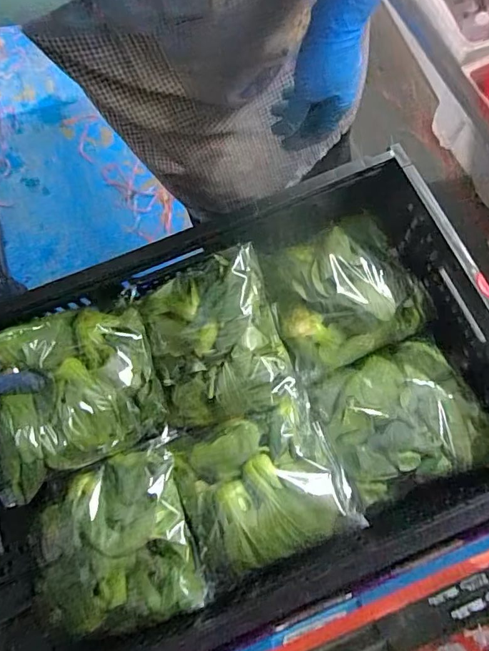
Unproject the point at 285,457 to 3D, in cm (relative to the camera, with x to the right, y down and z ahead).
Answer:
(4.5, 14.2, 54.7)

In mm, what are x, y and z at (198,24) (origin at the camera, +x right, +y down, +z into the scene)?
(-38, -251, 392)

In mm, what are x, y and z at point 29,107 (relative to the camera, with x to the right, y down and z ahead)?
(-613, -626, 1374)

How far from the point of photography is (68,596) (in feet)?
1.729

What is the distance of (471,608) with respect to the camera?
1.061 feet

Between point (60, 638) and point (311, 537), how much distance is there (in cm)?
26.5

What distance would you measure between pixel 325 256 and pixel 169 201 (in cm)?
73.8

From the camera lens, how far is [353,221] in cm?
65.8

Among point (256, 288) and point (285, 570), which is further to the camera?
point (256, 288)

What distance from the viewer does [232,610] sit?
19.56 inches

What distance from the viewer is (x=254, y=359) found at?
579mm

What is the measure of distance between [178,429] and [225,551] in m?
0.153

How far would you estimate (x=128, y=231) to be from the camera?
126.0cm

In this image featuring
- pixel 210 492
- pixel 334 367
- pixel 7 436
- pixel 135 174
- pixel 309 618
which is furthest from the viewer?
pixel 135 174

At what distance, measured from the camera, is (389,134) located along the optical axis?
1333 mm

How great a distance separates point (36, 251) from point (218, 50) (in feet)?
3.069

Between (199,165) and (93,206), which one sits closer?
(199,165)

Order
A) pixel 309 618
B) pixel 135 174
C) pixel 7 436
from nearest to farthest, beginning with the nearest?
1. pixel 309 618
2. pixel 7 436
3. pixel 135 174

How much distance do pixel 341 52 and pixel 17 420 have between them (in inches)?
18.07

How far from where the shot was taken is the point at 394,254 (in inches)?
24.81

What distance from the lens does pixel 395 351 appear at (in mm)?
636

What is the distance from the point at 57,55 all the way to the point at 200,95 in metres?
0.139

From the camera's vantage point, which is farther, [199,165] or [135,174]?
[135,174]
